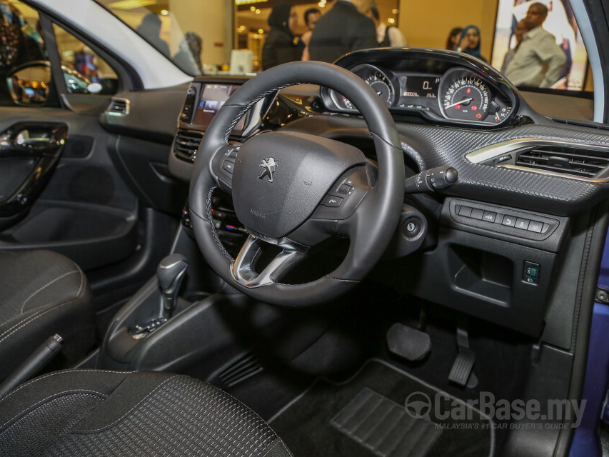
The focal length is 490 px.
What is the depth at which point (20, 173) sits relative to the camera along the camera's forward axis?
2153 millimetres

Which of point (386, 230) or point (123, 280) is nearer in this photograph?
point (386, 230)

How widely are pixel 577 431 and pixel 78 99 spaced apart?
2.43 m

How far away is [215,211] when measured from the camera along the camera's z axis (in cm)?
157

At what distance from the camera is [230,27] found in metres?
4.61

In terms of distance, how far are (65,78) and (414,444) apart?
7.19 ft

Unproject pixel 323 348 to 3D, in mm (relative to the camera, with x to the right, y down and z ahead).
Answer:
(67, 438, 1774)

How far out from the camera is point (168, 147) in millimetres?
1995

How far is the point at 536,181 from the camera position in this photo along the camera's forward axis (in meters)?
1.06

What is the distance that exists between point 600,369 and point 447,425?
0.52m

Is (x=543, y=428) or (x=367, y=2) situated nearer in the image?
(x=543, y=428)

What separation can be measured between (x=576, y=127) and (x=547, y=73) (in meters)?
1.03

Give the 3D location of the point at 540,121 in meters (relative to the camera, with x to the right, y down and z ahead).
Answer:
(0.54, -0.24, 1.12)

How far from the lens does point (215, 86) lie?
65.5 inches

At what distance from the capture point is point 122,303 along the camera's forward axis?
229 centimetres

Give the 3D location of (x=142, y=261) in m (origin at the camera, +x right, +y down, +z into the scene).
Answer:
(-0.80, 0.16, 2.39)

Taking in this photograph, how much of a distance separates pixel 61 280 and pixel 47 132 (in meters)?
1.03

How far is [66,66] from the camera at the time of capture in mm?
2305

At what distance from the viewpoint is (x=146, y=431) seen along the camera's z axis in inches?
34.8

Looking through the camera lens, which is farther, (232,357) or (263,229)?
(232,357)

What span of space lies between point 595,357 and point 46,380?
144cm

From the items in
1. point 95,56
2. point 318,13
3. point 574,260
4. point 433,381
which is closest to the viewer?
point 574,260

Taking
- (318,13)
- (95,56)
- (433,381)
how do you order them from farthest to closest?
1. (318,13)
2. (95,56)
3. (433,381)
